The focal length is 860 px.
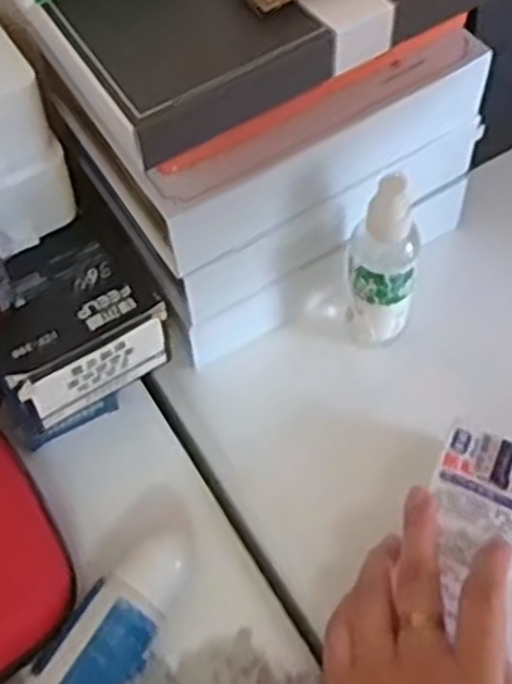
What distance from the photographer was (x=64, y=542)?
18.04 inches

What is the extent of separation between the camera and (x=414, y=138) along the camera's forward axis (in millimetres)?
468

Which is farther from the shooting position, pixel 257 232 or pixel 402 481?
pixel 402 481

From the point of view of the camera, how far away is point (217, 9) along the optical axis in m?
0.38

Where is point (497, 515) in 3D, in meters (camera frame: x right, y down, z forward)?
(0.121, 0.085, 0.450)

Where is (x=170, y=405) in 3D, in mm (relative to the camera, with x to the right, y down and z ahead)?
(-52, 36, 532)

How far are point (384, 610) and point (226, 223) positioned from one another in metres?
0.20

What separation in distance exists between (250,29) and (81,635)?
291 mm

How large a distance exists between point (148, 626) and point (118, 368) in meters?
0.12

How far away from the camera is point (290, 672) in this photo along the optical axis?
0.44 m

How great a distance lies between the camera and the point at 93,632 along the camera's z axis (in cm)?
41.9

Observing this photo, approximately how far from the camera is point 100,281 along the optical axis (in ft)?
1.50

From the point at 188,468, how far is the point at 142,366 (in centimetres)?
6.6

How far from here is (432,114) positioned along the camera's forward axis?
18.21 inches

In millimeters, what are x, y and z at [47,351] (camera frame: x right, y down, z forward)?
(-106, 4, 437)

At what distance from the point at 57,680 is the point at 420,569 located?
0.17 m

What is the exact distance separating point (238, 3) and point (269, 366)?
22.1cm

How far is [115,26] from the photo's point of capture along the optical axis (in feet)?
1.21

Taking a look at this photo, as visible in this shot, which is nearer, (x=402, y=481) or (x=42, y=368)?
(x=42, y=368)

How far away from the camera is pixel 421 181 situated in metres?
0.51
